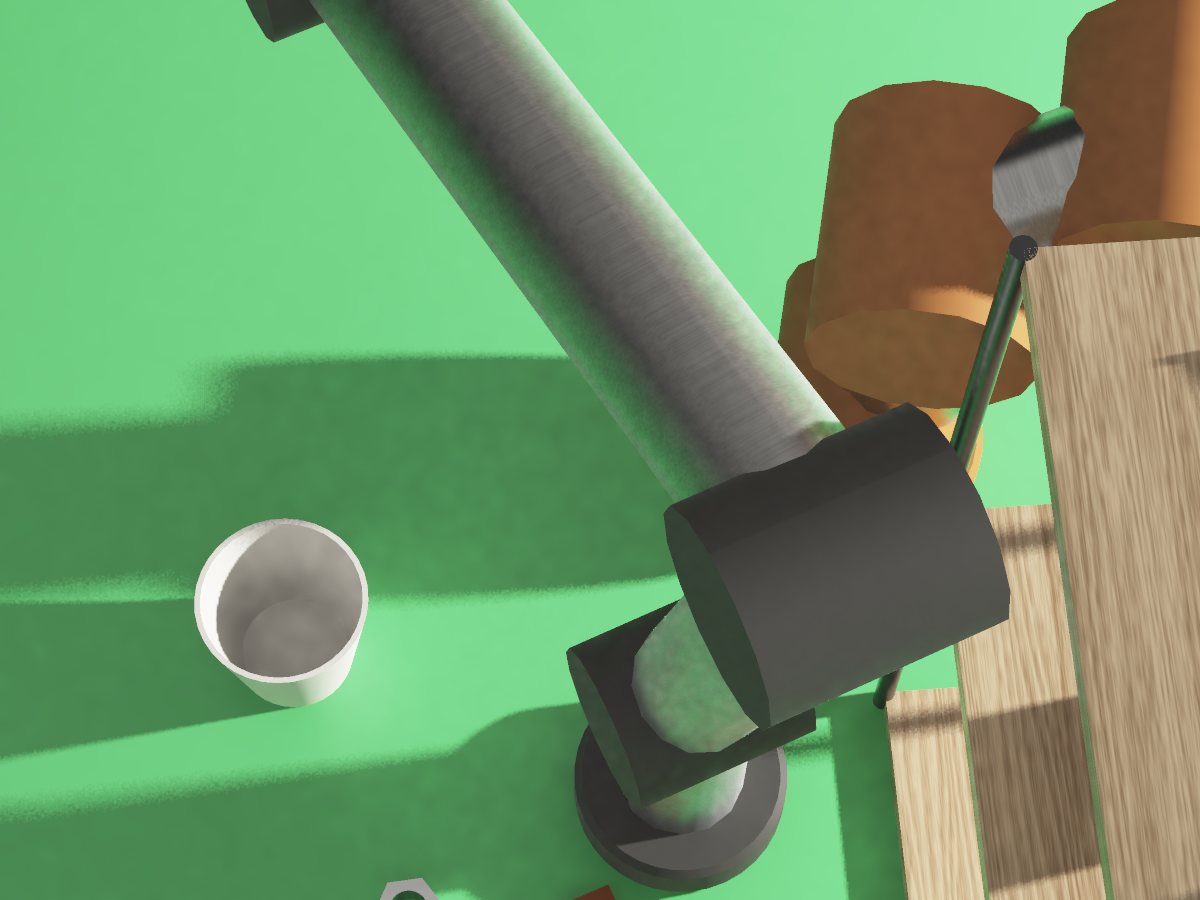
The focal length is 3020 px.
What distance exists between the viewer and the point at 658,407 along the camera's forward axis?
1096 millimetres

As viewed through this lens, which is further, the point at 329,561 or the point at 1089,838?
the point at 329,561

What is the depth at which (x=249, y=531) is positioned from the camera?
63.14 inches

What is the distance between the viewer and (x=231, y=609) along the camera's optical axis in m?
1.641

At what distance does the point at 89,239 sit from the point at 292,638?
0.910ft

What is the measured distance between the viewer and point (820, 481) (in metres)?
1.046

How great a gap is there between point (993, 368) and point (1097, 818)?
231mm

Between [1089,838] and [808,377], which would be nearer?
[1089,838]

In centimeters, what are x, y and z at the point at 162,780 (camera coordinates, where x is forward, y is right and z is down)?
(164.1, -23.8, 18.0)

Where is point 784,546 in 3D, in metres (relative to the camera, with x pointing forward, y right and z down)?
(1.032, 0.063, 0.033)

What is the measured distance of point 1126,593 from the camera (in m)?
1.083

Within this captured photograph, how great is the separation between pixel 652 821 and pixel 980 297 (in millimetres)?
407

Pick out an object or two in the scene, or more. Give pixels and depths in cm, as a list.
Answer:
- cup (283, 609): 167.4 cm

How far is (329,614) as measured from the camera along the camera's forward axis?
167.3 cm

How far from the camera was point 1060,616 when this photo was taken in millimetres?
1372

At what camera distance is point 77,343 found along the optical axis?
1.738m

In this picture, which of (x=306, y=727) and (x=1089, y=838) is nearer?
(x=1089, y=838)

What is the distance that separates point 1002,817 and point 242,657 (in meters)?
0.500
